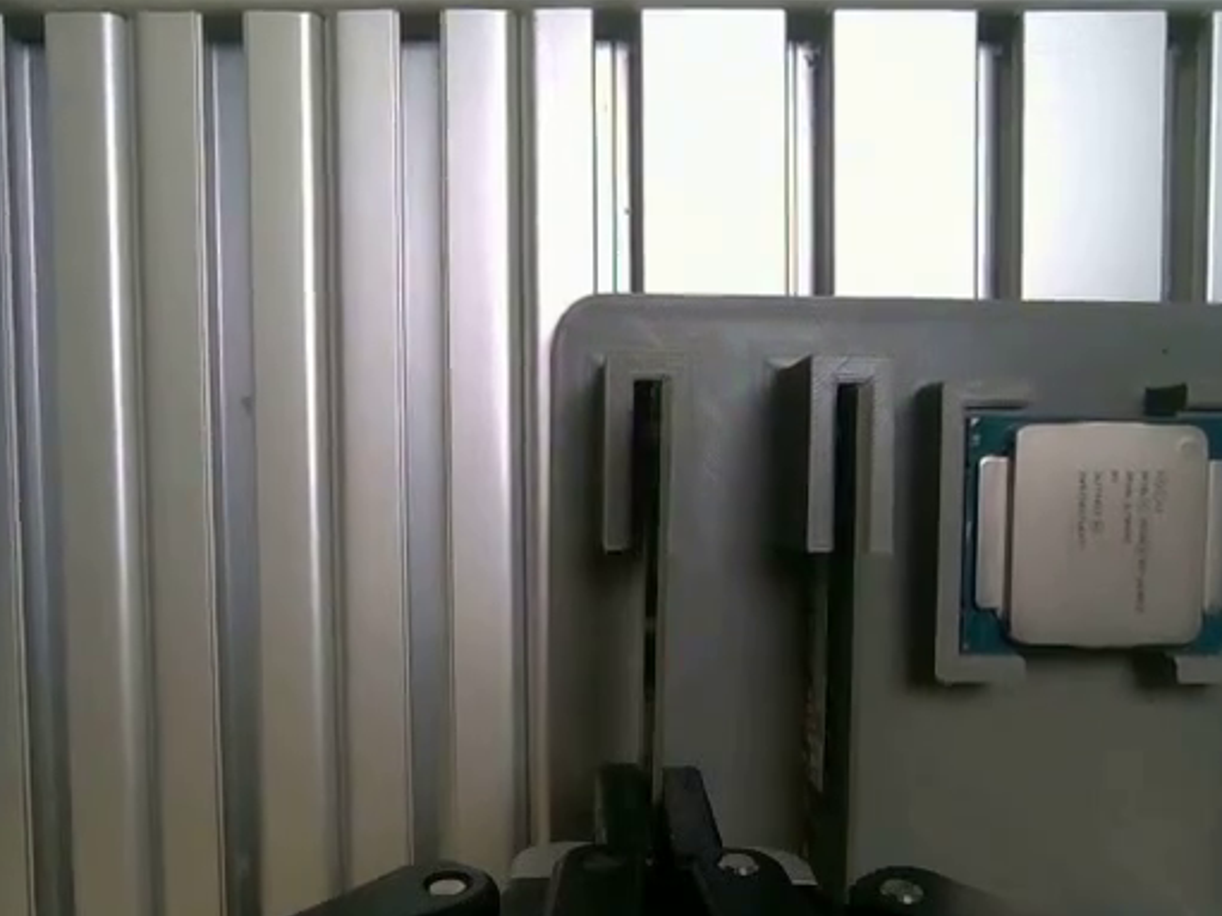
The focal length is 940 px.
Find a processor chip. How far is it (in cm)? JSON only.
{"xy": [1108, 496], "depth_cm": 17.3}
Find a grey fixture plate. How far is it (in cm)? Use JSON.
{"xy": [1156, 814], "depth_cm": 19.0}
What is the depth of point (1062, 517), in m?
0.174
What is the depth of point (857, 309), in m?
0.187
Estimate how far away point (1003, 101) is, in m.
0.197
